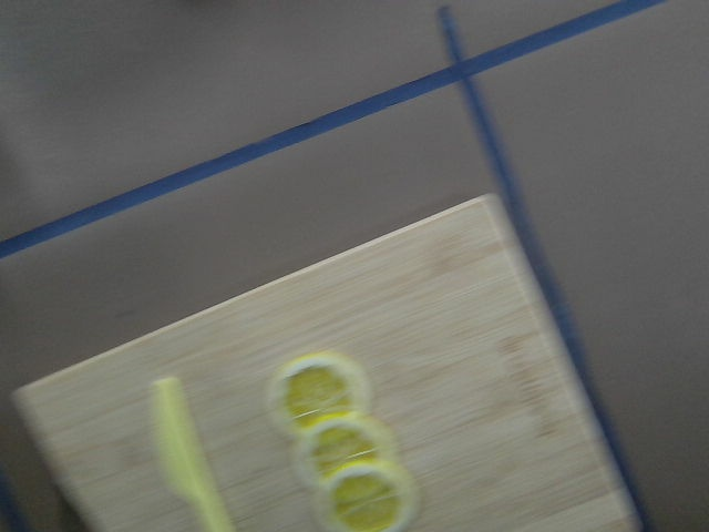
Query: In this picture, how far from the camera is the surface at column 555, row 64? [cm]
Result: Around 31.9 cm.
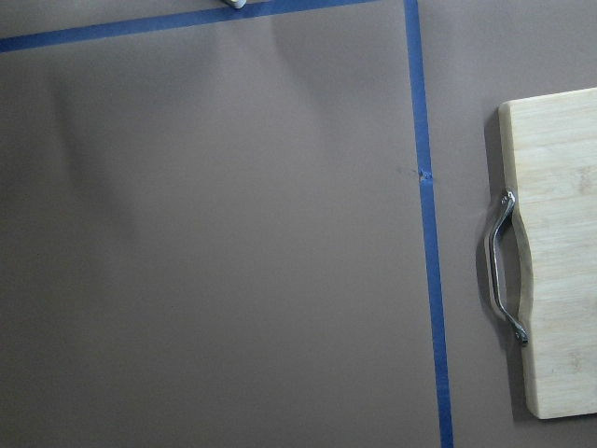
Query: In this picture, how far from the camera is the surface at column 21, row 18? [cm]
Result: Around 32.5 cm.
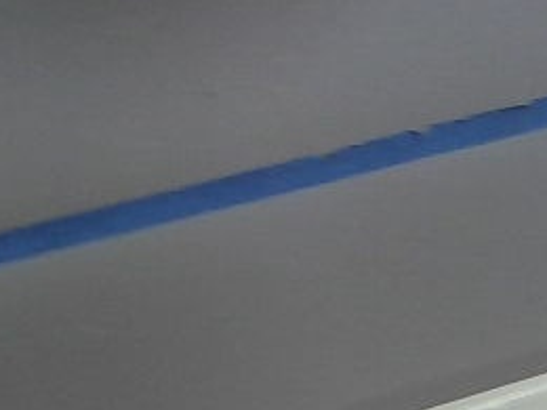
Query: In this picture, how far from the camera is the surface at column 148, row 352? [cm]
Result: Around 29.9 cm.
